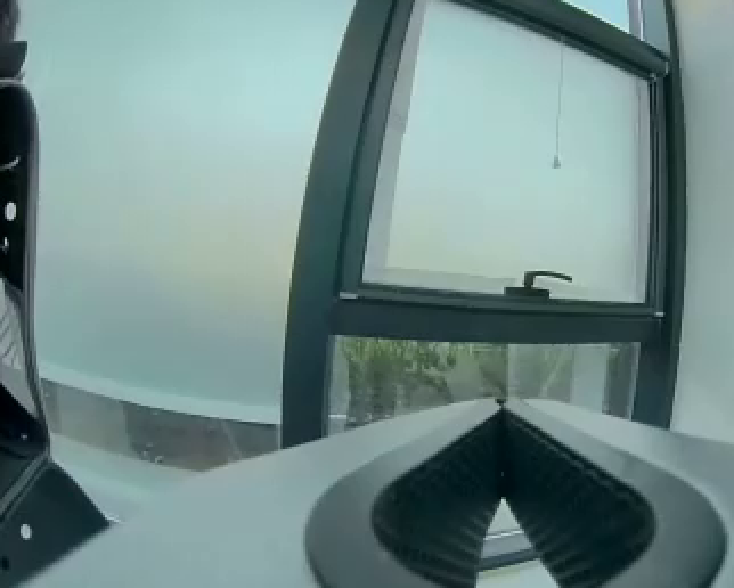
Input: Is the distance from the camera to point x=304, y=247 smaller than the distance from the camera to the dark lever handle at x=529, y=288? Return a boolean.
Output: true
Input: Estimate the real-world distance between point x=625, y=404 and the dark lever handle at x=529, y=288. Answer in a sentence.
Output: A straight line from point x=625, y=404 to the dark lever handle at x=529, y=288 would be 54.5 centimeters long.
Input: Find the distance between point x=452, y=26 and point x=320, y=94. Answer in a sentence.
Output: The segment joining point x=452, y=26 and point x=320, y=94 has a length of 39.9 centimeters.
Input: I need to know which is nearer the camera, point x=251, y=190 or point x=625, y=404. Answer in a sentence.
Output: Out of point x=251, y=190 and point x=625, y=404, closest to the camera is point x=251, y=190.
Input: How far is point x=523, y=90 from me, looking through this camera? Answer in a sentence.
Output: The camera's distance to point x=523, y=90 comes out to 73.4 centimeters.
